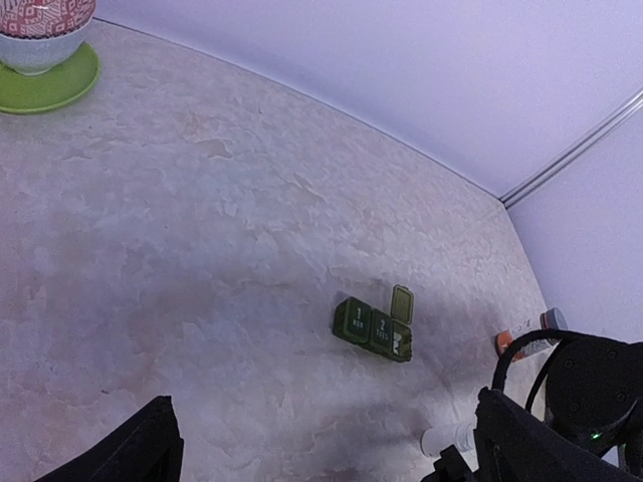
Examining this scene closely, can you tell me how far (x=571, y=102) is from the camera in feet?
2.078

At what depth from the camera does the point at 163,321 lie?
240 millimetres

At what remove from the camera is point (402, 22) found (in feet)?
1.562

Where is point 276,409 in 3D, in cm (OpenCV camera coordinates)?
(-3.6, 13.1, 25.5)

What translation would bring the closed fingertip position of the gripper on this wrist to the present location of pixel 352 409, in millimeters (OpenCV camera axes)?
(25, 99, 199)

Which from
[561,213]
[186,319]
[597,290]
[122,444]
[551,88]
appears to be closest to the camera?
[122,444]

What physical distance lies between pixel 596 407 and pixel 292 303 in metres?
0.255

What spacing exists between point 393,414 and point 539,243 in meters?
0.759

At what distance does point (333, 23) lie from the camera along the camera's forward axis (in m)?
0.469

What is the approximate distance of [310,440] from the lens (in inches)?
10.06

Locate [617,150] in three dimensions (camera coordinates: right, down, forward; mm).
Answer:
(762, -236, 675)

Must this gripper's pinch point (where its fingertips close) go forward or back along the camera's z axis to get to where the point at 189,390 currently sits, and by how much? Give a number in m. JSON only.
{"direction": "forward", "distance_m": 0.131}

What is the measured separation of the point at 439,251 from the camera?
20.78 inches

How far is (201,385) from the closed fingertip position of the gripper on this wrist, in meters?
0.173

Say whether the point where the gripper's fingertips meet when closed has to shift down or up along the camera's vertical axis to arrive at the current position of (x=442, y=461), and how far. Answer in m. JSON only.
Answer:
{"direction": "down", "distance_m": 0.104}

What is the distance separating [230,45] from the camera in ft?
1.560

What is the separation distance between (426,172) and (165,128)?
0.484 metres

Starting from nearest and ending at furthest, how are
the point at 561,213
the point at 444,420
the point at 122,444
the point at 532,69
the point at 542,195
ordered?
the point at 122,444
the point at 444,420
the point at 532,69
the point at 561,213
the point at 542,195

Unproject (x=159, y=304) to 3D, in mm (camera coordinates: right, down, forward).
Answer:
(-123, 48, 245)

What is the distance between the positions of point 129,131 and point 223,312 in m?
0.204

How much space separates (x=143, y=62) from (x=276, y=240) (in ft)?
0.931

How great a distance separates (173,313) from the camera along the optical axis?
248 millimetres

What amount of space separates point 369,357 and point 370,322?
4.0 cm

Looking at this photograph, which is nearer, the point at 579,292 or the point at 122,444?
the point at 122,444

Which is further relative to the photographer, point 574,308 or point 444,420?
point 574,308

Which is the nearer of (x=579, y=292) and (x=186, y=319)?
(x=186, y=319)

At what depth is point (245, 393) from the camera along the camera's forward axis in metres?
0.248
